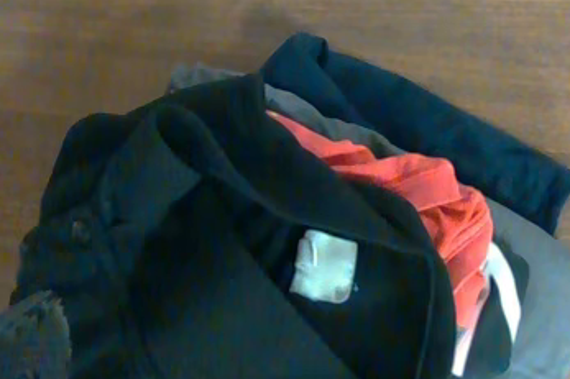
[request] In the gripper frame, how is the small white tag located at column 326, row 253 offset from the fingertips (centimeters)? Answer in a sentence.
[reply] In the end effector's frame, the offset from the fingertips to the small white tag located at column 326, row 253 is 0.1 centimeters to the left, 8.0 centimeters down and 11.5 centimeters forward.
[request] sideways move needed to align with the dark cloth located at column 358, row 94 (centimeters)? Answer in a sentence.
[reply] The side offset from the fingertips to the dark cloth located at column 358, row 94 works out to 2.1 centimeters to the right.
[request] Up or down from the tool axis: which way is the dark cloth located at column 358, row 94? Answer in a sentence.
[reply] In the end effector's frame, the vertical direction toward the dark cloth located at column 358, row 94 is down.
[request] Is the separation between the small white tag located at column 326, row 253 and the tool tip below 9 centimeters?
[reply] No.
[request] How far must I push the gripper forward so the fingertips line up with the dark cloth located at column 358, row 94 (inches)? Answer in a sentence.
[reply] For the fingertips to be even with the dark cloth located at column 358, row 94, the arm must advance 11.5 inches.
